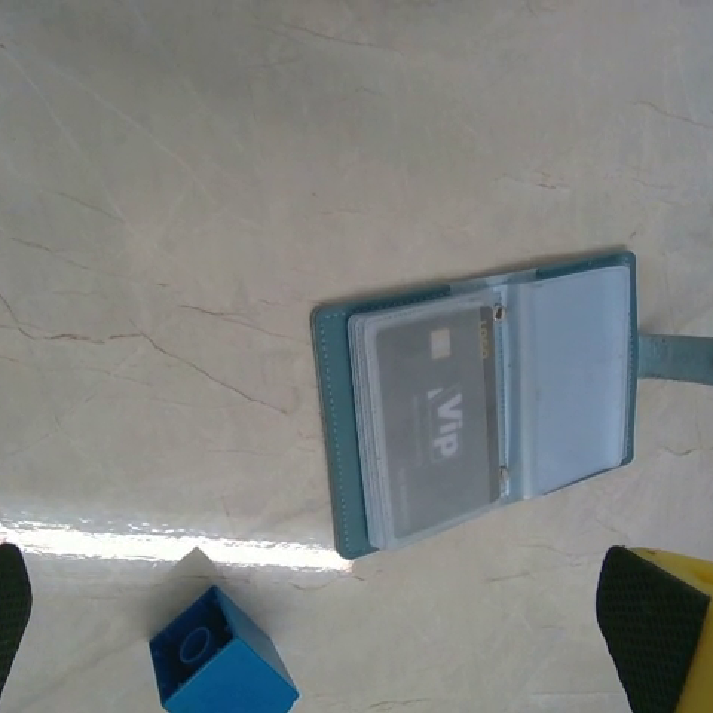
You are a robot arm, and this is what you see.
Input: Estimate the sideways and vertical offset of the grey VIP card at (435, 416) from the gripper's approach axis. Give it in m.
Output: 0.050 m right and 0.048 m down
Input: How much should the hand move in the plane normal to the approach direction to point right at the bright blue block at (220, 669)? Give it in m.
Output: 0.029 m left and 0.102 m down
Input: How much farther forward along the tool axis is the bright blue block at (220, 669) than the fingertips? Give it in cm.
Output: 5.7 cm
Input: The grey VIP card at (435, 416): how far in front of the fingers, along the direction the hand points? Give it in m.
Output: 0.127 m
